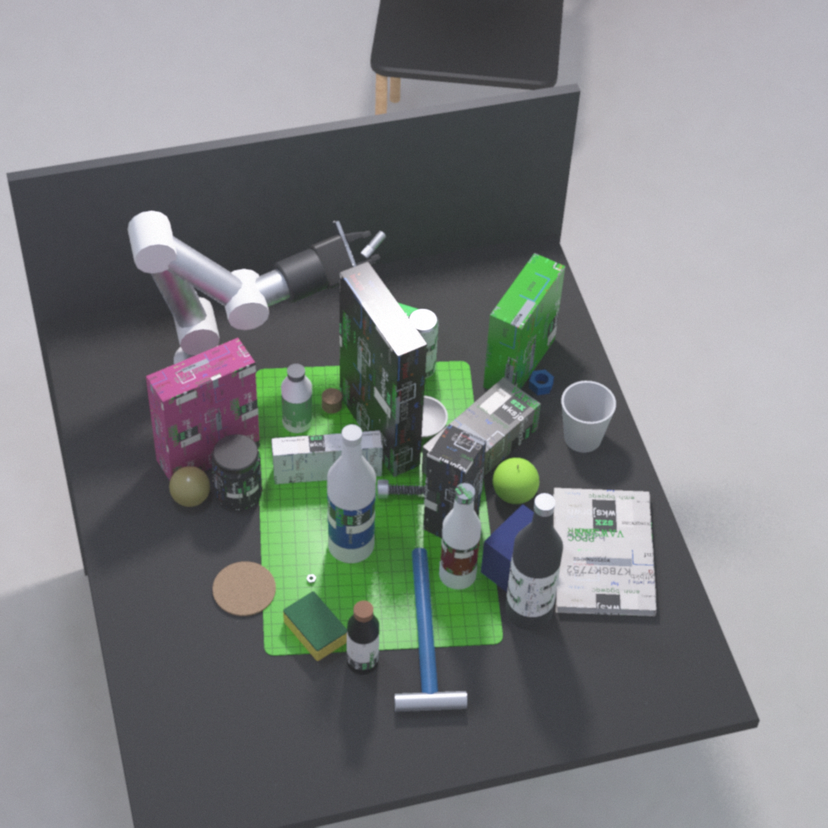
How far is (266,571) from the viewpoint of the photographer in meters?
3.038

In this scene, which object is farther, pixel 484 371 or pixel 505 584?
pixel 484 371

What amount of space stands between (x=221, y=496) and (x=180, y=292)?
34.3 centimetres

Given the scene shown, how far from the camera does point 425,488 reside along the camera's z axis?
3.128m

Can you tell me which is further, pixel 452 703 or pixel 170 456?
pixel 170 456

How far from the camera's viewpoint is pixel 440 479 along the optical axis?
2970 millimetres

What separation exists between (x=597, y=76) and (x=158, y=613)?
100.33 inches

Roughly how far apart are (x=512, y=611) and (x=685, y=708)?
1.013 feet

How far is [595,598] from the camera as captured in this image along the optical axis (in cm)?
301.2

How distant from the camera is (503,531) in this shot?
9.828 feet

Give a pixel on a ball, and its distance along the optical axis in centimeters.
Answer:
(190, 486), 307.1 centimeters

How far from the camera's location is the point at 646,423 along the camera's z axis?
4.312 metres

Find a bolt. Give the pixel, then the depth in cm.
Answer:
(397, 489), 312.8 cm

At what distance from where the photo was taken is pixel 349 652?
9.520 ft

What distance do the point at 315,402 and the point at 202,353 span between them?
0.300 meters

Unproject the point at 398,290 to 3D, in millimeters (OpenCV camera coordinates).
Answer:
(-28, -227, 3431)

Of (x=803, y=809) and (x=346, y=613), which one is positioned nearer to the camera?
(x=346, y=613)

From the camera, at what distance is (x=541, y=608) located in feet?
9.662

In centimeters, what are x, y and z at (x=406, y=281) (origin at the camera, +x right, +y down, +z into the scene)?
(-1.3, -24.5, 344.6)
